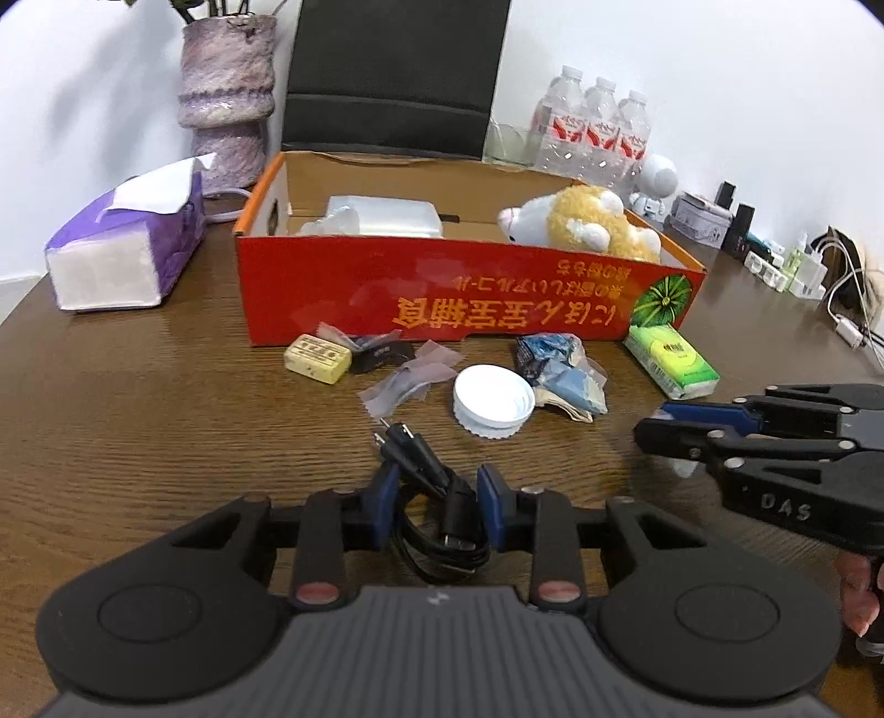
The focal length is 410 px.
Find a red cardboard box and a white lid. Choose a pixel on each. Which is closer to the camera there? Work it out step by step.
Red cardboard box: at (442, 288), depth ≈ 22.9 cm
White lid: at (494, 401), depth ≈ 20.4 cm
Comparison: 20.4 < 22.9
Closer: white lid
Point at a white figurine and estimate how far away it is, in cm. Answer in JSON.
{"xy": [654, 183], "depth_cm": 58.2}
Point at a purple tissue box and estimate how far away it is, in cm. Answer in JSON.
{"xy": [121, 243], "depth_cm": 20.5}
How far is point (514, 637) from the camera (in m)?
0.049
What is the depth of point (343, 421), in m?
0.199
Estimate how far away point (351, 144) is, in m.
0.448
